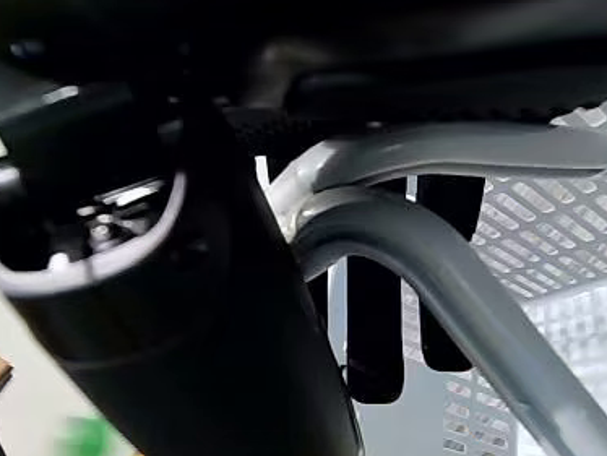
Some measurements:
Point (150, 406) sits 6.3 centimeters from the camera.
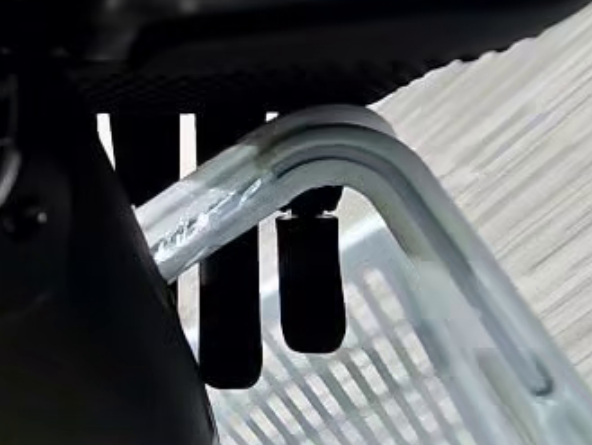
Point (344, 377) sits 34.3 centimeters from the camera.
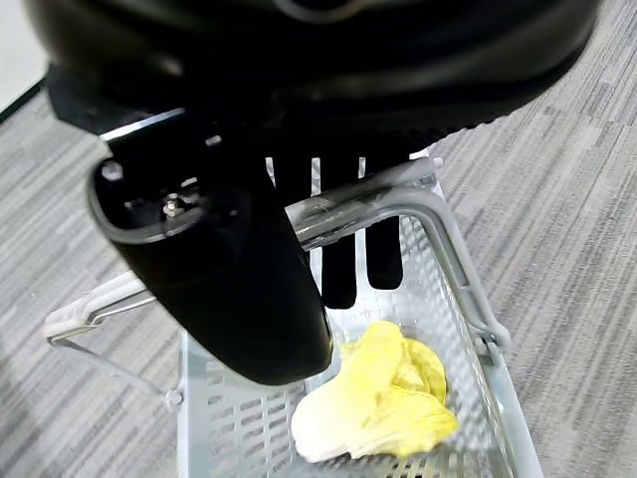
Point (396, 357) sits 31.9 centimeters from the camera.
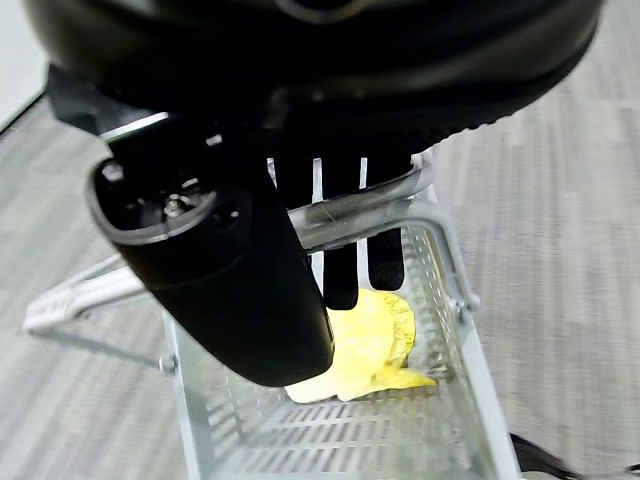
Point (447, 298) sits 15.2 centimeters from the camera.
